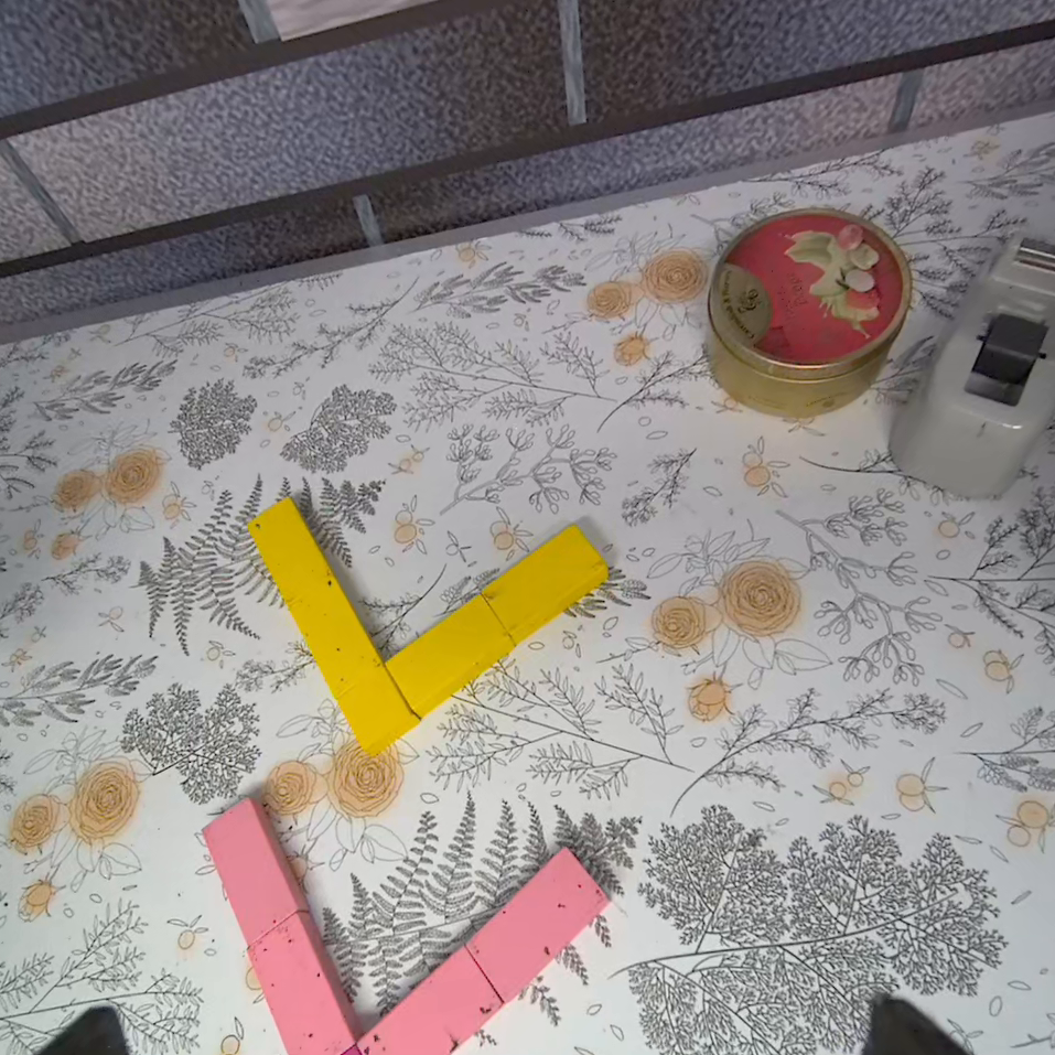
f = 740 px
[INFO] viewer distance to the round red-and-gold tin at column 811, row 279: 39.3 cm
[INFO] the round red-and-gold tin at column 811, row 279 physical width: 9.6 cm
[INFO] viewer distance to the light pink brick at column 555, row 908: 32.9 cm
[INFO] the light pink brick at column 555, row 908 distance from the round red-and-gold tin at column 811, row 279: 32.6 cm
